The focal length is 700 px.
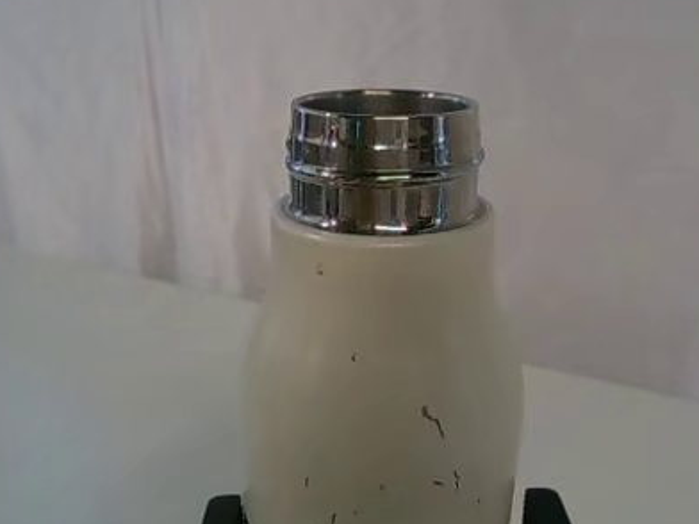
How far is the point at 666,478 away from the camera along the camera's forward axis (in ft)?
1.231

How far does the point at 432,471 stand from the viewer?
0.436 ft

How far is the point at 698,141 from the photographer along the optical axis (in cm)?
44.5

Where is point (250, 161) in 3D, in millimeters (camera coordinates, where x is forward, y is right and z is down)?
(650, -91, -92)

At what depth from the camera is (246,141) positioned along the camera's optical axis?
64.6cm

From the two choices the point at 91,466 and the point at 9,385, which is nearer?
the point at 91,466

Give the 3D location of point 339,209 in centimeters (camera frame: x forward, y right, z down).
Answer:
(12.2, -0.2, -0.9)

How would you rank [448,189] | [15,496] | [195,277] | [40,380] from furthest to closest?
1. [195,277]
2. [40,380]
3. [15,496]
4. [448,189]

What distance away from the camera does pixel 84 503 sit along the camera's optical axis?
372 mm

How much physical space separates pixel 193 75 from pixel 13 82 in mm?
263

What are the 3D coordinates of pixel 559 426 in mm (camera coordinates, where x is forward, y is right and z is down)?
(426, 129, 101)

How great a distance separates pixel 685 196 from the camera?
0.457 metres

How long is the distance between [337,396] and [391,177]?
0.136 ft

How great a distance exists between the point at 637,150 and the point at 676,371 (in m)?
0.159

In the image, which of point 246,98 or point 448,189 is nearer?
point 448,189

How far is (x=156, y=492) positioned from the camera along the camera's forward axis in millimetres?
378

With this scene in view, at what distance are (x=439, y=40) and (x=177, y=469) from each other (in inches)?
13.77

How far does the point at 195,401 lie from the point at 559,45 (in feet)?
1.124

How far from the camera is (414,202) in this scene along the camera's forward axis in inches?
4.73

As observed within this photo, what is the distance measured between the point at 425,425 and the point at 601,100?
0.399m

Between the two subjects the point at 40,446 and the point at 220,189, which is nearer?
the point at 40,446

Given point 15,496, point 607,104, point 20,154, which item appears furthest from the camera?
point 20,154

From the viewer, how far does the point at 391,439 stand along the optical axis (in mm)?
130
